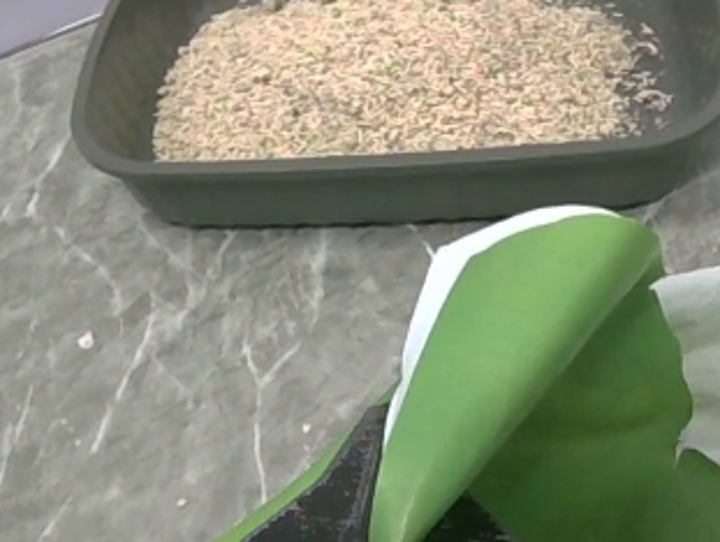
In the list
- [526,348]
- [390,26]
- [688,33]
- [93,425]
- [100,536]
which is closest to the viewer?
[526,348]

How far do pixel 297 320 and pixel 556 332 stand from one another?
1.225ft

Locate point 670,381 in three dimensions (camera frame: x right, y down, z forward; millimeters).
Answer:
(47, 17, 133)

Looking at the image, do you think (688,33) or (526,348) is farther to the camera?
(688,33)

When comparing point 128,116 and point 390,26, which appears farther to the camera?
point 390,26

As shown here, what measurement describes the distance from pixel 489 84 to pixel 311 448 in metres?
0.249

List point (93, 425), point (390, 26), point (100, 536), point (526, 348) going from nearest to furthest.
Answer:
point (526, 348) < point (100, 536) < point (93, 425) < point (390, 26)

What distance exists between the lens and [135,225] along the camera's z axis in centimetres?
53.3

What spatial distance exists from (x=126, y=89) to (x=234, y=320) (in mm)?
177

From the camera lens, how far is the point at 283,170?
1.482 feet

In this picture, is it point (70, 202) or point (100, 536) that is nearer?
point (100, 536)

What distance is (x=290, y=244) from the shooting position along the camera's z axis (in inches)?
19.80

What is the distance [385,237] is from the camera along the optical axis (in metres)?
0.494

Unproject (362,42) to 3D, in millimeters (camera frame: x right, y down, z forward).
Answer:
(3, -144, 585)

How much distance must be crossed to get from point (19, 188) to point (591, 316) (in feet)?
1.729

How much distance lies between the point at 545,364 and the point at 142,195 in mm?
421

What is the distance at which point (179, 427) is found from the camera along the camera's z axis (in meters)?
0.439

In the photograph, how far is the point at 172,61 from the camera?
611mm

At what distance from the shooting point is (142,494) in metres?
0.419

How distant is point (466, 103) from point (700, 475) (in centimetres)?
40.8

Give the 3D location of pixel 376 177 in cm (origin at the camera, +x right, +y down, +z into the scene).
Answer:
(0.9, -4.5, 44.7)

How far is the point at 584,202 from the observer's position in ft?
1.530

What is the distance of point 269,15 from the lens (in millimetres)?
632
